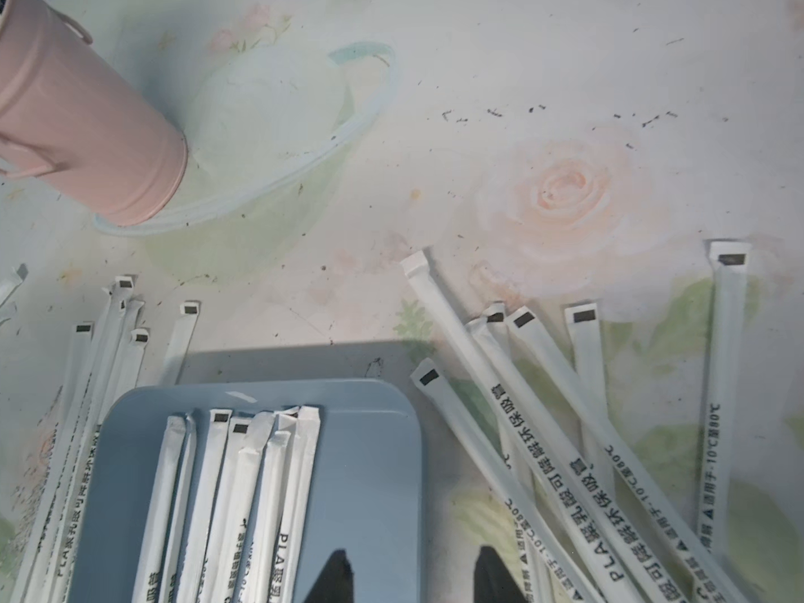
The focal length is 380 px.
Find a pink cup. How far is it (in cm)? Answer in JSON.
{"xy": [39, 105], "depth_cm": 22.4}
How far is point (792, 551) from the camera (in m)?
0.155
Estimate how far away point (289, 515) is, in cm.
21.1
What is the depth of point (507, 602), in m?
0.074
